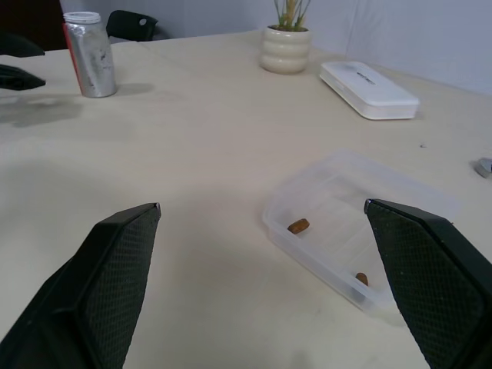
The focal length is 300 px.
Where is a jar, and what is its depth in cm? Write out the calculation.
Pixel: (89, 55)
Edges: (71, 59), (111, 47)
Size in the image = √((111 - 71)² + (59 - 47)²) = 42 px
True size ≈ 5.4 cm
Distance = focal length · true size / size in the image = 300 · 5.4 / 42 = 38.6 cm
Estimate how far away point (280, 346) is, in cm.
17.3
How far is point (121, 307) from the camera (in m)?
0.07
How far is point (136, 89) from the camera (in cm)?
48.4
